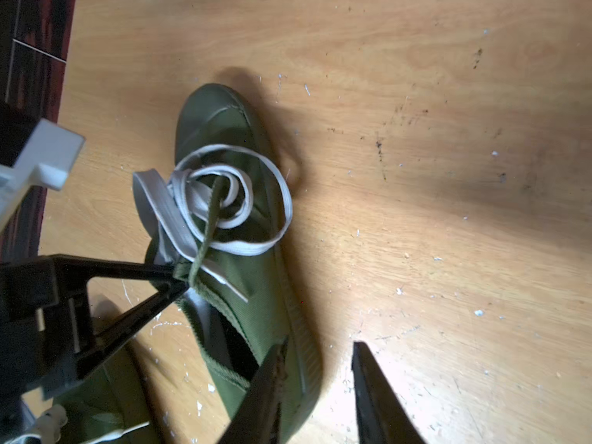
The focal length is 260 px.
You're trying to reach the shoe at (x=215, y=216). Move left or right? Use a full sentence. To center on the shoe at (x=215, y=216), the arm must translate left.
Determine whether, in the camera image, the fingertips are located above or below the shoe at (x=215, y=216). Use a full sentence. The fingertips appear below the shoe at (x=215, y=216) in the camera image.
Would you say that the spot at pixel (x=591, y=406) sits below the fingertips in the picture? Yes.
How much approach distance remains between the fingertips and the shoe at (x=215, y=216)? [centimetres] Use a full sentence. Along the gripper's pointing direction, the shoe at (x=215, y=216) lies ahead of the fingertips by 7.5 centimetres.
